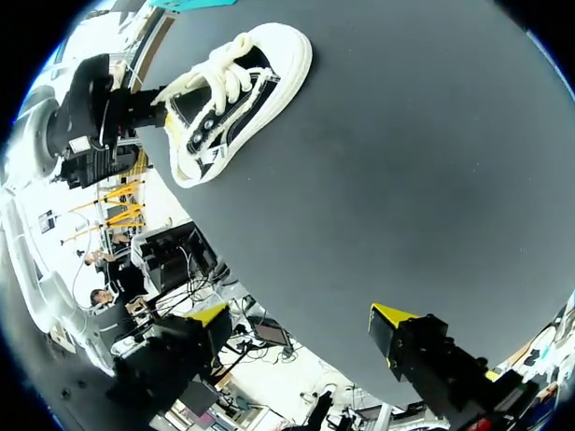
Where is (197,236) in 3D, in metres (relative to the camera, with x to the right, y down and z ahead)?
(-0.544, 0.117, 1.090)

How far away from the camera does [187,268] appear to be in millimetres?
1286

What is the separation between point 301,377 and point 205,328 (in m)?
2.146

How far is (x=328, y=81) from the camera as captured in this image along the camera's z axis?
0.182 metres

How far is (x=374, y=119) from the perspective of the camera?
0.559ft

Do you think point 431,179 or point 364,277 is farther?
point 364,277

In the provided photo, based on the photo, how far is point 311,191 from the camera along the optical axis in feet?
0.739

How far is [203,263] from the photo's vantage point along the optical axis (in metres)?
1.088

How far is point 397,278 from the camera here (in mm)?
193

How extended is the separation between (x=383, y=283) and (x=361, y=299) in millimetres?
38

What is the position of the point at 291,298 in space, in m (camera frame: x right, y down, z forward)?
(0.006, 0.124, 0.276)

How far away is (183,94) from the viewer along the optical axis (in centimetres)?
17.9

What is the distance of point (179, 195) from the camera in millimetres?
369

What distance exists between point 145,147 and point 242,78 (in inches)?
18.45

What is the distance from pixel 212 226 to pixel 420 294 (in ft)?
1.104

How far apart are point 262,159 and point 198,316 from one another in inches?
8.19

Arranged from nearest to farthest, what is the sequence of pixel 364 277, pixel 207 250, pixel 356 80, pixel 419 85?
pixel 419 85, pixel 356 80, pixel 364 277, pixel 207 250

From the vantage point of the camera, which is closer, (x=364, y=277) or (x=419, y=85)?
(x=419, y=85)

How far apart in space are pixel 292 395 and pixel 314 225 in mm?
2680

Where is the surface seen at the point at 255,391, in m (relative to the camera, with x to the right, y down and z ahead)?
(-0.586, 2.850, 2.212)

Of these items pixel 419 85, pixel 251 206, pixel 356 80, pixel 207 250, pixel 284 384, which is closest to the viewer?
pixel 419 85

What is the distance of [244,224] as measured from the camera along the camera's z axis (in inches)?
11.39

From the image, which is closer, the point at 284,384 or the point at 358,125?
the point at 358,125
